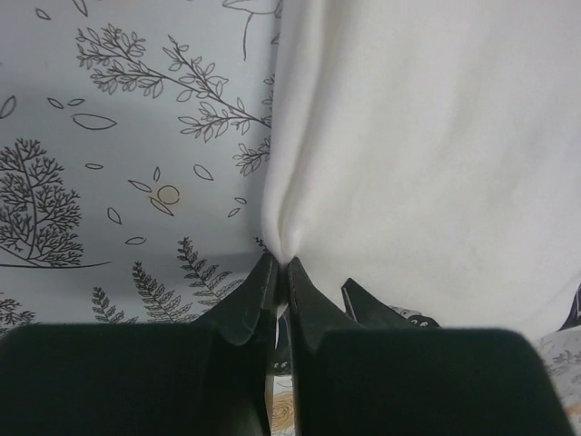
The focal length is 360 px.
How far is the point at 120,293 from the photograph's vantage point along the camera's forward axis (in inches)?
5.36

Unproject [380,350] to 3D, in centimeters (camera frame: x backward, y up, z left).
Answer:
(-3.2, -1.2, -0.9)

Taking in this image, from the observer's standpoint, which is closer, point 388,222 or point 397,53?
point 397,53

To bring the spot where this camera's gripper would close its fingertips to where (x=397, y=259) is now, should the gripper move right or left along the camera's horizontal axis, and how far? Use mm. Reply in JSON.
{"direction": "right", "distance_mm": 50}

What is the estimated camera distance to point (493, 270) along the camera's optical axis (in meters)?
0.164

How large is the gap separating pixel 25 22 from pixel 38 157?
0.036 meters

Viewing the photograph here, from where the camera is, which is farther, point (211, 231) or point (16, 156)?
point (211, 231)

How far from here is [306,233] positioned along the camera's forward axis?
136 millimetres

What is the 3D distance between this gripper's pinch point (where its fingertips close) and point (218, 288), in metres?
0.028

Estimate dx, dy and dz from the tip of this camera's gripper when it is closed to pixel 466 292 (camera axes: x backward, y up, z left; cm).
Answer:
(-1.7, -1.5, -8.8)

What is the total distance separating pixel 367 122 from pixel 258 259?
69mm

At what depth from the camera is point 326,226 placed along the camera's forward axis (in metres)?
0.136

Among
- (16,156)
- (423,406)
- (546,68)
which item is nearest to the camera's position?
(423,406)

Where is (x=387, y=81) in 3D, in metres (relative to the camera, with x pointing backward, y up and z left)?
(-0.116, 0.046, -0.034)

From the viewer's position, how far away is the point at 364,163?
128 millimetres

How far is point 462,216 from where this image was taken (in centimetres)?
15.2

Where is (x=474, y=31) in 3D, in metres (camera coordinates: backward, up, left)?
(-0.119, 0.064, -0.065)

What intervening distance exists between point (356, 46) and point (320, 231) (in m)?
0.064

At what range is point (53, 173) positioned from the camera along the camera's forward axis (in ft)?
0.352

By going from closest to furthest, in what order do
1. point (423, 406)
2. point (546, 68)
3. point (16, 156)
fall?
point (423, 406) → point (16, 156) → point (546, 68)

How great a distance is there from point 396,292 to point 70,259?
0.132m

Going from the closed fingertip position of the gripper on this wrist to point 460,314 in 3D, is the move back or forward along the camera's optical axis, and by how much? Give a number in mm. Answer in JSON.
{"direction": "forward", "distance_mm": 21}

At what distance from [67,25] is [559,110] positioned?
17.5cm

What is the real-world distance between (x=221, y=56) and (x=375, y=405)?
10.3 cm

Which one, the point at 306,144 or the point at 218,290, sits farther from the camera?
the point at 218,290

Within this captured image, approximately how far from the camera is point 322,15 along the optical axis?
10.6 cm

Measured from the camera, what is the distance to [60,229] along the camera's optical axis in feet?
0.382
